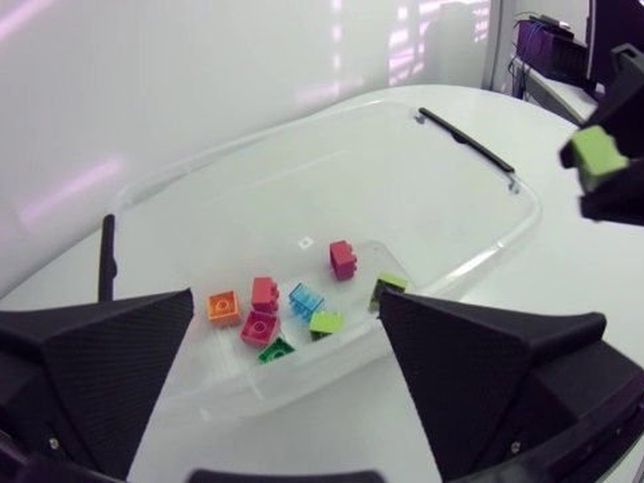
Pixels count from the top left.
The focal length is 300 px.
Depth estimate for the spot at pixel (145, 12), please.
291 mm
Estimate the camera's range to the spot at pixel (511, 91).
1149 mm
Tell me the distance from the viewpoint to the spot at pixel (78, 193).
376 mm
Please report the distance between the lens and the spot at pixel (513, 281).
330 mm
Please report the distance between the lens and the spot at pixel (281, 313).
325 mm
what depth is the spot at pixel (52, 216) at
356 mm
what depth is the spot at pixel (377, 256) at
368 mm
